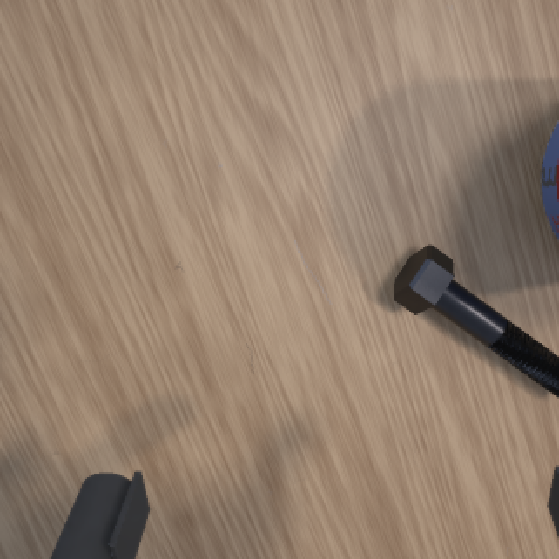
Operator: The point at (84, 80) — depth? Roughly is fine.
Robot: Along the camera's viewing axis, the point at (84, 80) is 22 cm out.
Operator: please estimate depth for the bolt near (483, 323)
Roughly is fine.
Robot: The camera sees the bolt near (483, 323) at a depth of 22 cm.
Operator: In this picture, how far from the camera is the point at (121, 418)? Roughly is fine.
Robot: Relative to the camera, the point at (121, 418) sits at a depth of 23 cm.
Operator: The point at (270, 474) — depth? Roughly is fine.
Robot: The camera depth at the point at (270, 474) is 23 cm.
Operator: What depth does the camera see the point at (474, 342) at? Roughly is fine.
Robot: Seen from the camera, the point at (474, 342) lies at a depth of 24 cm.
